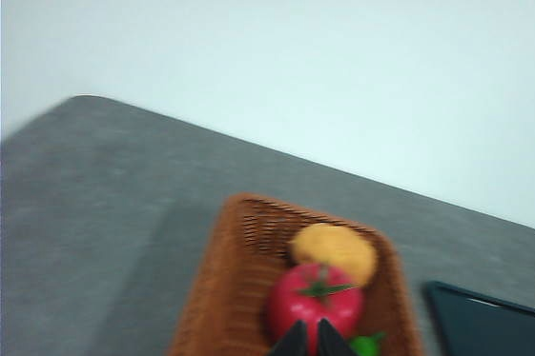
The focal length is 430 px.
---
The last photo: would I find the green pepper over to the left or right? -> Right.
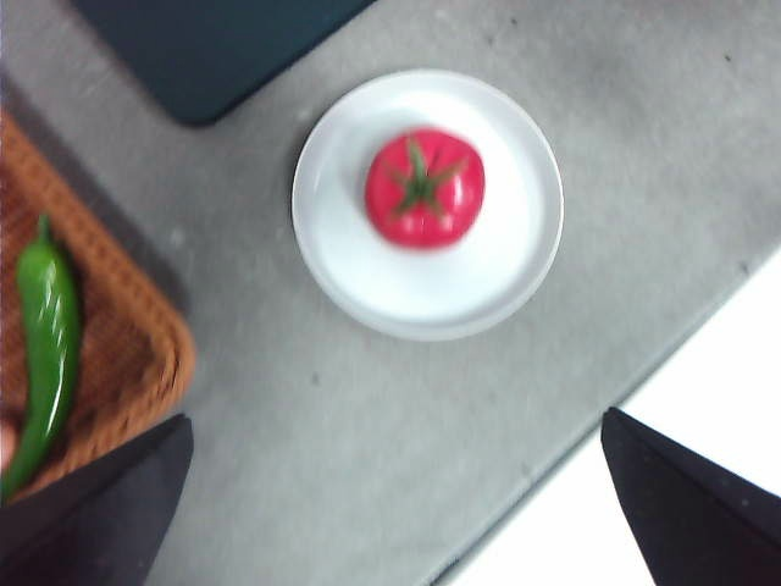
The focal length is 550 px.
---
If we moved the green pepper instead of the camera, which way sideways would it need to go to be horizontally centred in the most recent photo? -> Right.
